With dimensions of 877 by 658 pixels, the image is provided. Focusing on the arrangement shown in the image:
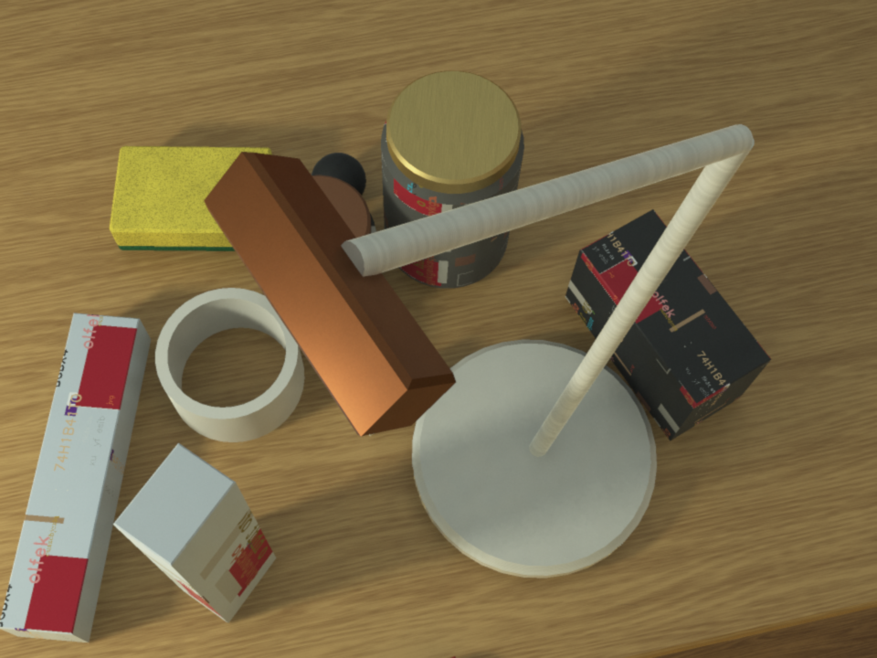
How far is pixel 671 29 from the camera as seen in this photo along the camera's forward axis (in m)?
0.870

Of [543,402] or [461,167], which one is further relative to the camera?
[543,402]

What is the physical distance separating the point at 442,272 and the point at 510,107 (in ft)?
0.433

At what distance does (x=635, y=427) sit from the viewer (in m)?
0.716

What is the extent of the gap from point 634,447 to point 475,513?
0.374 feet

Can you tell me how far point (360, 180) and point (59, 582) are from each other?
33.3cm

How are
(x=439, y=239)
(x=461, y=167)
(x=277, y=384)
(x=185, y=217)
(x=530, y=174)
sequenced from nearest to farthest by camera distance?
(x=439, y=239)
(x=461, y=167)
(x=277, y=384)
(x=185, y=217)
(x=530, y=174)

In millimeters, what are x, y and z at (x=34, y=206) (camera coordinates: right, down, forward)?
(-295, -90, 791)

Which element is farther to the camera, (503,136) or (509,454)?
(509,454)

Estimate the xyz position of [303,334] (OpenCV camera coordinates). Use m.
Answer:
(-0.039, 0.002, 0.311)

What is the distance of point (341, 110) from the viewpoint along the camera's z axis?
831 millimetres

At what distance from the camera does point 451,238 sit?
0.333 meters

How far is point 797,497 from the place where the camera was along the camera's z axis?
0.718 m

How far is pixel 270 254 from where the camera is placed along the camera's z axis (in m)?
0.317

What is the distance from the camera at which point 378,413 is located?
29.8 centimetres

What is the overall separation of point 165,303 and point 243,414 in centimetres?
12.9

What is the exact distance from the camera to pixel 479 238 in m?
0.343
